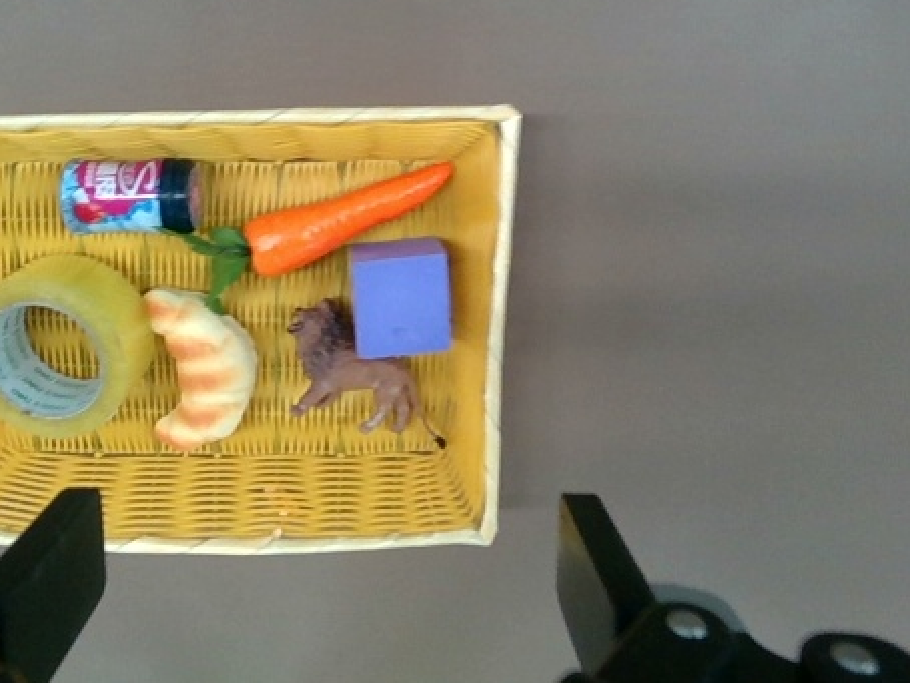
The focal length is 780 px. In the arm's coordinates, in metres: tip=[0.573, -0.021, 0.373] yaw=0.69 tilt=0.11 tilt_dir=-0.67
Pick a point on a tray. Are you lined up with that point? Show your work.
Tray: pixel (185, 125)
Going straight down, the gripper lands at: (355, 203)
Error right in the picture ≈ -0.099 m
Error up in the picture ≈ 0.054 m
Picture right, in the arm's axes = (cos(yaw), sin(yaw)) = (cos(0.69), sin(0.69)) = (0.771, 0.637)
Picture up, in the arm's axes = (-sin(yaw), cos(yaw)) = (-0.637, 0.771)
Move = error right × picture right + error up × picture up = -0.099 × (0.771, 0.637) + 0.054 × (-0.637, 0.771) = (-0.111, -0.021) m
Goal = tip + move = (0.573, -0.021) + (-0.111, -0.021) = (0.462, -0.042) m
Distance to move = √((-0.111)² + (-0.021)²) = 0.113 m
Lined up (within 0.02 m)? 0.113 ≥ 0.02, so no
